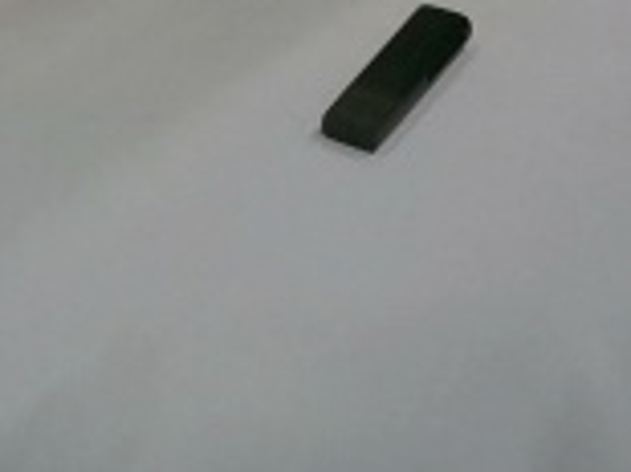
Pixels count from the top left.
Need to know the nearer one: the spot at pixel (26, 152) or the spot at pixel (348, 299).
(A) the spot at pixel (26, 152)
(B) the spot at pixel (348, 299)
B
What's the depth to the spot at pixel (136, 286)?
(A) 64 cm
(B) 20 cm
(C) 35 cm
B
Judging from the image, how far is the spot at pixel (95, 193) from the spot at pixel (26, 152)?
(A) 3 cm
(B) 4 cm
A
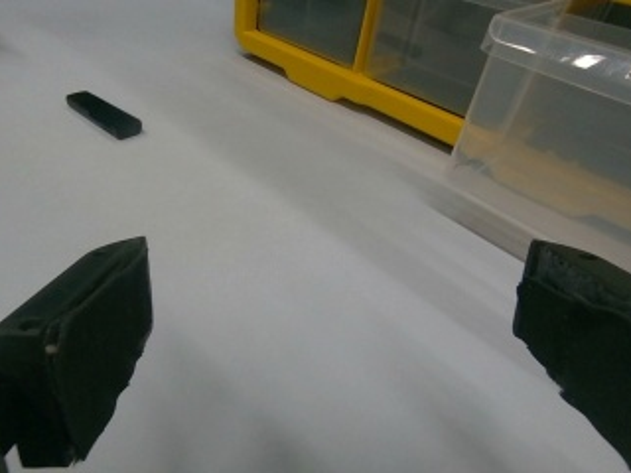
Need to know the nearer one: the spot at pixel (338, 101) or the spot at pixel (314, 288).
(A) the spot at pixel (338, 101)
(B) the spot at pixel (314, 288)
B
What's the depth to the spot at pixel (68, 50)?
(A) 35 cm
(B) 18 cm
A
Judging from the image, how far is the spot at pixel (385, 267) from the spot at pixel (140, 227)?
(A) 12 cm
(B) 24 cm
A
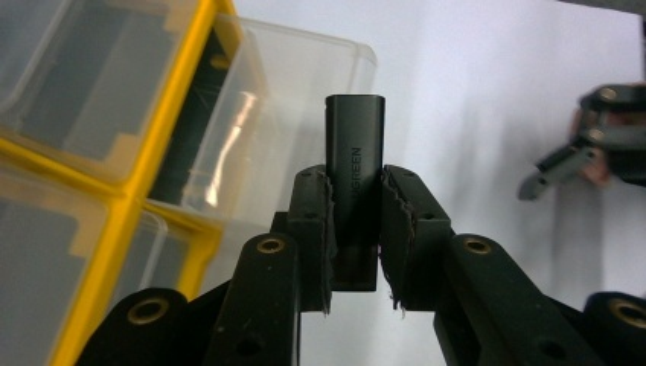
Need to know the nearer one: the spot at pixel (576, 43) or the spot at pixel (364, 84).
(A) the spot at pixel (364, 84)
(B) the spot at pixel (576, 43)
A
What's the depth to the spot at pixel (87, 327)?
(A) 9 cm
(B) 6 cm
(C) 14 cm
C
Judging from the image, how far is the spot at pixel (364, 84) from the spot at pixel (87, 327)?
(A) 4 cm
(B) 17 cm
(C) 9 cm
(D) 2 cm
B
